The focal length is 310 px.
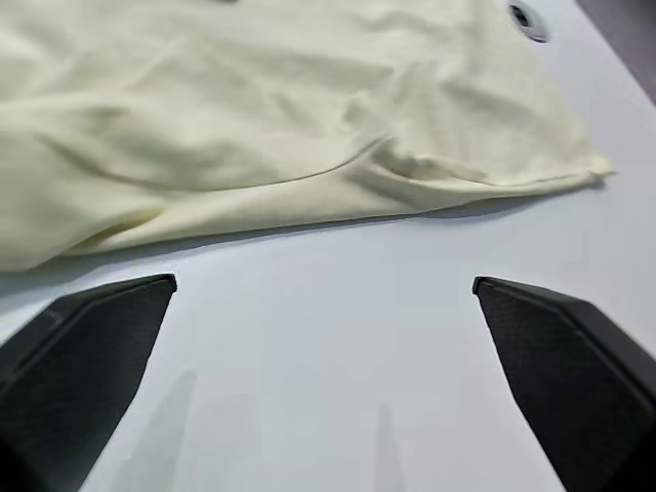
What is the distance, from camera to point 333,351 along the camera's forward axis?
155 mm

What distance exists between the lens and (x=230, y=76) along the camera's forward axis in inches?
6.99

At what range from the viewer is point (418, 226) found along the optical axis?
0.640 feet

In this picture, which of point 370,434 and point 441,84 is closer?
point 370,434

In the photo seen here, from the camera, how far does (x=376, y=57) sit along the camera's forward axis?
22.6 centimetres

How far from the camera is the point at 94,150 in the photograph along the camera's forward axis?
137mm

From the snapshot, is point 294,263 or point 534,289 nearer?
point 534,289

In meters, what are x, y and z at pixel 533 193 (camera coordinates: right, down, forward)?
(0.158, -0.053, 0.239)

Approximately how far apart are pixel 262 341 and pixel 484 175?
192mm

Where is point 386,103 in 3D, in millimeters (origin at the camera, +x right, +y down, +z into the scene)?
(41, -110, 213)

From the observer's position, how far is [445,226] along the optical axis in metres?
0.20

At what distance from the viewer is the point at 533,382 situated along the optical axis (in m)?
0.07

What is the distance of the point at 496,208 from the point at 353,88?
0.427ft

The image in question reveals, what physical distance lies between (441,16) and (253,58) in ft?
0.64

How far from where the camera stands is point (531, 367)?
73 mm

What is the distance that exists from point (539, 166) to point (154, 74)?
27.7 centimetres

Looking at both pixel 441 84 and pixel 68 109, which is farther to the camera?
pixel 441 84

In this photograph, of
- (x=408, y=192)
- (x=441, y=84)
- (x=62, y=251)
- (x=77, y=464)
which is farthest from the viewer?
(x=441, y=84)

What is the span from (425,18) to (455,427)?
313mm

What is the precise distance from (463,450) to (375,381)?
58mm

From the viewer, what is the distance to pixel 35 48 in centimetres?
14.5

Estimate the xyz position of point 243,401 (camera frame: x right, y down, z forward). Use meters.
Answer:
(-0.037, 0.060, 0.135)

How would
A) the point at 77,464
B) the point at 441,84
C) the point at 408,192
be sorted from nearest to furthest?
1. the point at 77,464
2. the point at 408,192
3. the point at 441,84
